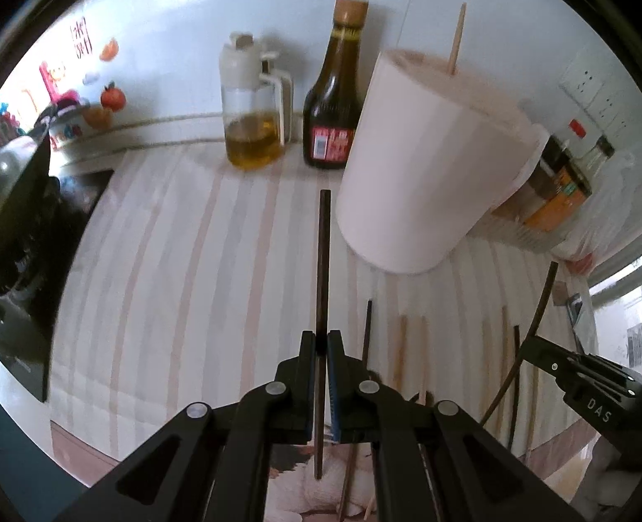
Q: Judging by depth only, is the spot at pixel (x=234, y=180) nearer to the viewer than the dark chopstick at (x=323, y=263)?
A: Nope
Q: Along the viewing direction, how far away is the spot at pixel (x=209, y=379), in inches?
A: 8.5
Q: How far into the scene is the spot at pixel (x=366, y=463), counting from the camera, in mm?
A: 192
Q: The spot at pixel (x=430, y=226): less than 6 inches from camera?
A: Nope
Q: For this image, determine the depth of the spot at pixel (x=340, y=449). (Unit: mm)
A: 199
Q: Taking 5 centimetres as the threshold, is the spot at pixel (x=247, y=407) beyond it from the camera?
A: Yep
